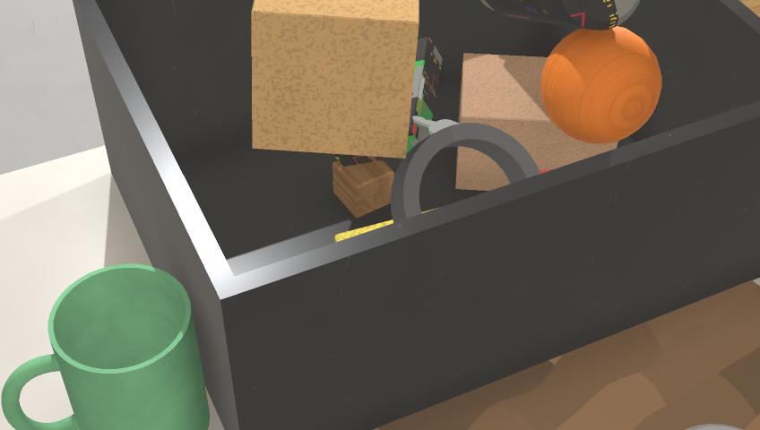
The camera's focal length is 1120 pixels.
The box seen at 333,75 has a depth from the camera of 26.2 inches.
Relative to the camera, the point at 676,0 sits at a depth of 31.0 inches.
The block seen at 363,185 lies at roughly 32.0 inches from the camera.
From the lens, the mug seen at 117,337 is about 27.6 inches away.
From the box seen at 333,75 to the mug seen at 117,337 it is 8.4 inches.
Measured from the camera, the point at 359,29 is 25.4 inches away.
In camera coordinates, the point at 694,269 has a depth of 29.5 inches.
